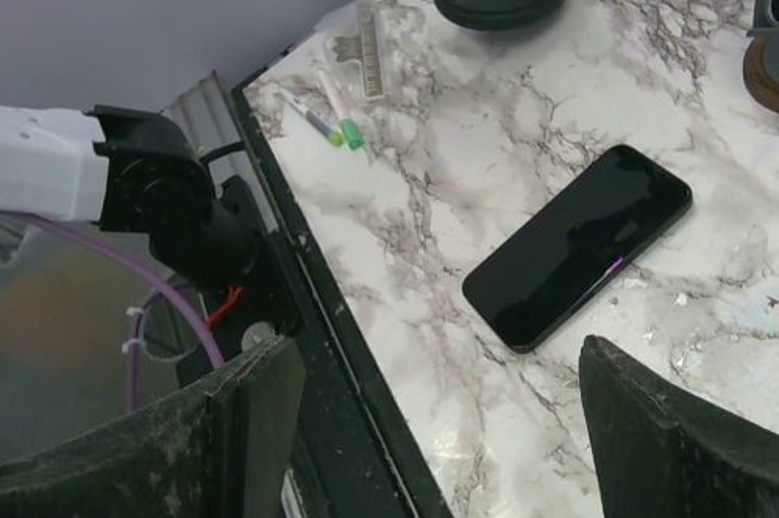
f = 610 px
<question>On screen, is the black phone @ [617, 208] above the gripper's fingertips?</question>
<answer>Yes.</answer>
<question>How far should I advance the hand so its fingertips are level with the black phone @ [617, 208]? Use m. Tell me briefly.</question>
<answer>Approximately 0.196 metres.</answer>
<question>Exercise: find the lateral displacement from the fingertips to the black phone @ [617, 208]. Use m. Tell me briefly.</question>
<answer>Should be 0.105 metres right.</answer>
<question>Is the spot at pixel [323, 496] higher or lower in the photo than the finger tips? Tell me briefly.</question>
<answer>The spot at pixel [323, 496] is lower in the photo.</answer>
